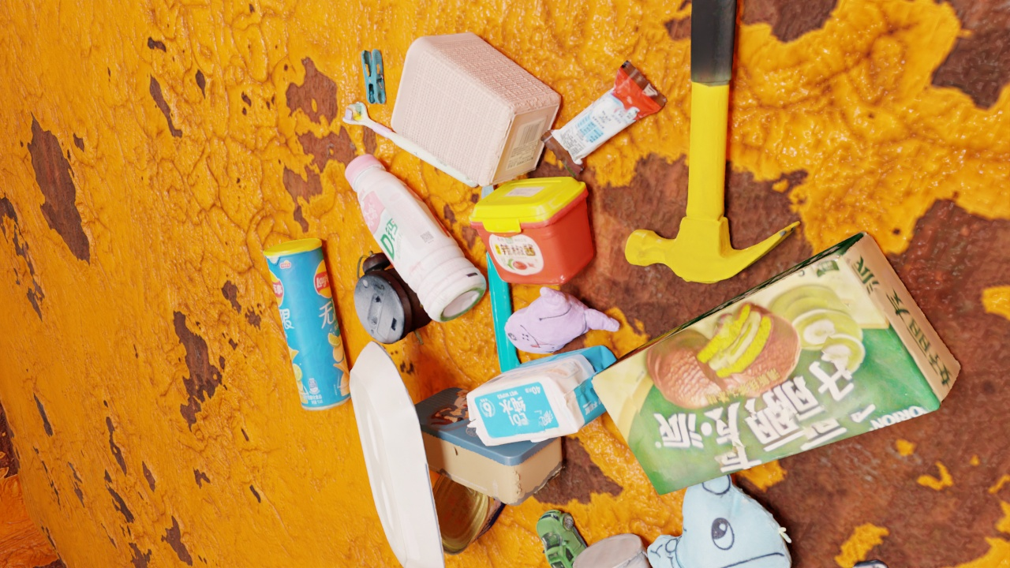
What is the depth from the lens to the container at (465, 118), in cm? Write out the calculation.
Opposite edges: (404, 63), (541, 151)
True size parallel to the image plane ~ 14.1 cm
Apparent size = sqrt((541 - 404)**2 + (151 - 63)**2) = 163 px
Focal length ~ 720 px
Depth = focal length * true size / apparent size = 720 * 14.1 / 163 = 62.3 cm
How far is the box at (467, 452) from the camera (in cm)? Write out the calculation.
Opposite edges: (415, 404), (555, 475)
True size parallel to the image plane ~ 16.2 cm
Apparent size = sqrt((555 - 415)**2 + (475 - 404)**2) = 157 px
Depth = focal length * true size / apparent size = 720 * 16.2 / 157 = 74.3 cm
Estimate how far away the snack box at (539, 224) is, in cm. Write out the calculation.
Opposite edges: (470, 225), (590, 225)
True size parallel to the image plane ~ 10.4 cm
Apparent size = 590 - 470 = 120 px
Depth = focal length * true size / apparent size = 720 * 10.4 / 120 = 62.4 cm
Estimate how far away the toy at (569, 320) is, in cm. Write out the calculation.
Opposite edges: (515, 347), (608, 315)
True size parallel to the image plane ~ 9.0 cm
Apparent size = sqrt((608 - 515)**2 + (347 - 315)**2) = 98 px
Depth = focal length * true size / apparent size = 720 * 9.0 / 98 = 66.1 cm
